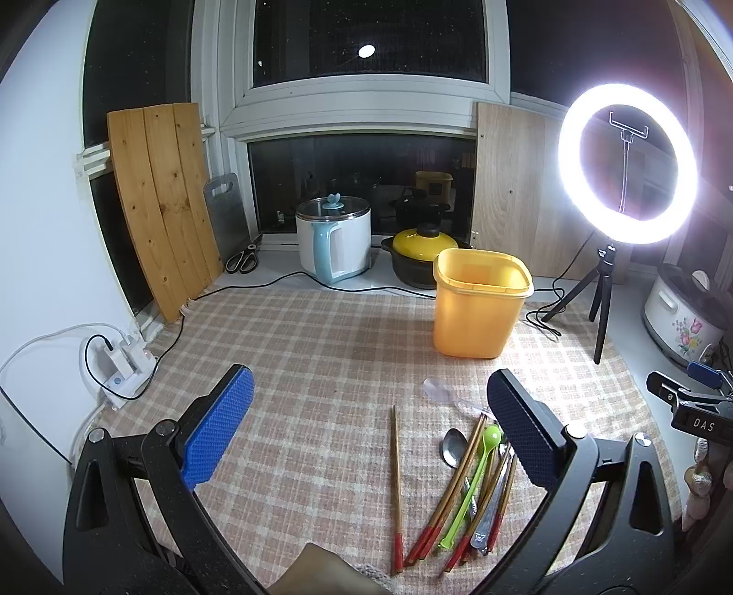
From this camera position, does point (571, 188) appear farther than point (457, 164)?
No

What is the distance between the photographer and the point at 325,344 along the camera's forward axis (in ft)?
1.477

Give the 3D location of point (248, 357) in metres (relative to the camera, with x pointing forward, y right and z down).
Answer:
(0.420, -0.192, 0.110)

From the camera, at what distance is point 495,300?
341 millimetres

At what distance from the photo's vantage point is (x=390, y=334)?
1.543 feet

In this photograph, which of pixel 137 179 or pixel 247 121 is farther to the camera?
pixel 247 121

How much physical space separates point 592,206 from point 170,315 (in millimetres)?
800

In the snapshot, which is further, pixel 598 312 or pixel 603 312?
pixel 598 312

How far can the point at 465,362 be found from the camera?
0.411 m

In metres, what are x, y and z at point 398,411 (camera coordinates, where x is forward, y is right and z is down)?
(0.343, 0.040, 0.159)

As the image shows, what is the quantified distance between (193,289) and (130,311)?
17.0cm

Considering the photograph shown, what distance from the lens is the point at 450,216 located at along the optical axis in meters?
0.722

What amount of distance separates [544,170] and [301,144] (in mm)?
610

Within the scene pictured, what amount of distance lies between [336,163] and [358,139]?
88 millimetres

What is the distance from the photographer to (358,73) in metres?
0.514

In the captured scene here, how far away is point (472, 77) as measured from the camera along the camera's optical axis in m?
0.483

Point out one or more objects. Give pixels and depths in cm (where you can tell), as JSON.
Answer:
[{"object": "empty yellow bin", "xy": [479, 302], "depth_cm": 34.8}, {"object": "clear plastic spoon", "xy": [437, 388]}, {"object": "power strip", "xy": [119, 362]}, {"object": "white kettle", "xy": [335, 238], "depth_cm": 55.4}, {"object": "green plastic spoon", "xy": [477, 476], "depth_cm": 25.0}, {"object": "yellow-lidded pot", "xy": [423, 250], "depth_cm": 54.7}]

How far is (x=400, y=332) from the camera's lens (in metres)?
0.475
